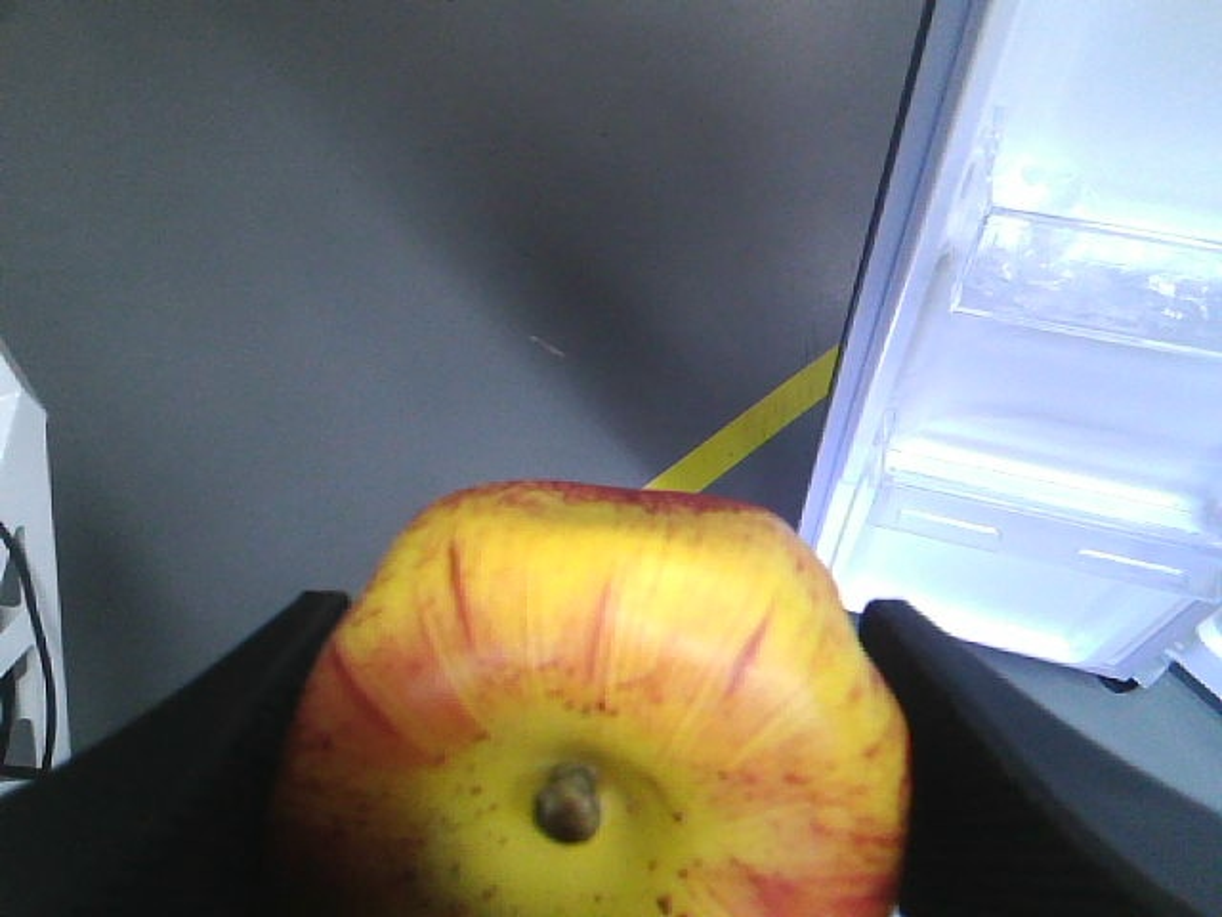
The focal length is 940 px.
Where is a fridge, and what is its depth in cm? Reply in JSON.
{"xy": [1016, 482], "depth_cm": 76.0}
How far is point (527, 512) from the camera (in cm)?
10.2
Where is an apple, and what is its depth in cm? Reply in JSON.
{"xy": [592, 702], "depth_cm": 9.1}
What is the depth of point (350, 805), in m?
0.092
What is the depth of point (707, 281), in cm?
145.8
